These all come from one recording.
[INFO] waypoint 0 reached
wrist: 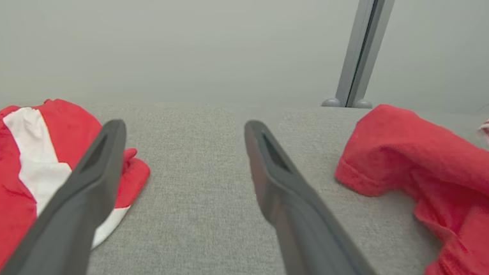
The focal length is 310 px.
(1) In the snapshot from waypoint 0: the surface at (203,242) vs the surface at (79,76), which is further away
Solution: surface at (79,76)
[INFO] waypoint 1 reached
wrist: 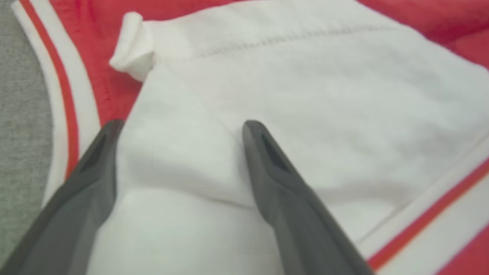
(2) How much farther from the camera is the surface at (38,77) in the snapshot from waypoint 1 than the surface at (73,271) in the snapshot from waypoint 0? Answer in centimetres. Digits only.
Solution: 4.1
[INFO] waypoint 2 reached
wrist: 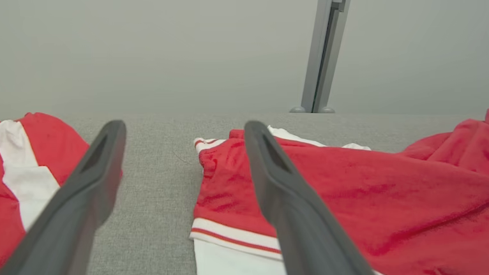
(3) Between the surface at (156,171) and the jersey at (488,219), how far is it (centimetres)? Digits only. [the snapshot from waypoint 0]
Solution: 23.9
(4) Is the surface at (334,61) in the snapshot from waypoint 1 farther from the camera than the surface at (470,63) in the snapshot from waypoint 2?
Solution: no
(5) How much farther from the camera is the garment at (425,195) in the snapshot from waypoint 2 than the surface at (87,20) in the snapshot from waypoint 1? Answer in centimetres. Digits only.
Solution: 16.3
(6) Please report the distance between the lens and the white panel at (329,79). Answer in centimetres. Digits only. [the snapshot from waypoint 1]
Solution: 10.8
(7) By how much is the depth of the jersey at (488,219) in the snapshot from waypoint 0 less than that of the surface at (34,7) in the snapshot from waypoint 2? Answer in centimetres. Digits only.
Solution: 36.3
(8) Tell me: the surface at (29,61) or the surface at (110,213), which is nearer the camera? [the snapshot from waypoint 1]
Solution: surface at (110,213)
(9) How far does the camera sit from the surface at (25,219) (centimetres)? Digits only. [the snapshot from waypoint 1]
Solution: 7.9
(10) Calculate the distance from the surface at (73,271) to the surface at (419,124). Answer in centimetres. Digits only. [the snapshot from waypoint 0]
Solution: 26.7
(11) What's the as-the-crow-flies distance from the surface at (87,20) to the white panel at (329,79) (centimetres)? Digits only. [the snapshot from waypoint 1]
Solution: 9.7
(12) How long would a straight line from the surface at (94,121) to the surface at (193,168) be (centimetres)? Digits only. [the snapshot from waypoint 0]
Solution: 10.9
